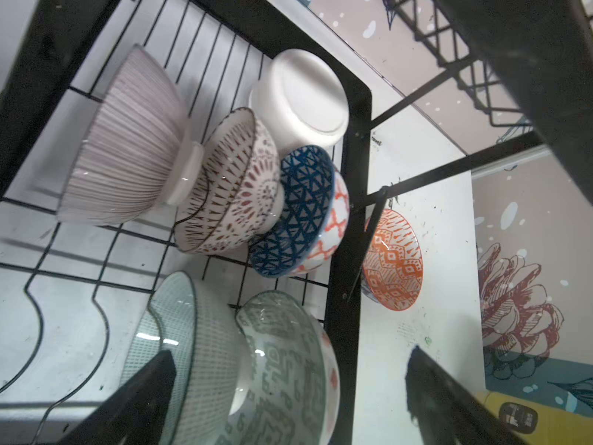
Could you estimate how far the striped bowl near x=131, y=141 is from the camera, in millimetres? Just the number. 127
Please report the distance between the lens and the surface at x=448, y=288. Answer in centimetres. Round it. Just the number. 47
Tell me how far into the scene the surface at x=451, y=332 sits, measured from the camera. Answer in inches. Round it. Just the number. 18
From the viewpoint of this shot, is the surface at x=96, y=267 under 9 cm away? no
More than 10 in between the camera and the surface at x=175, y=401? no
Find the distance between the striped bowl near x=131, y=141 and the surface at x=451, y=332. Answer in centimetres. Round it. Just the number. 53
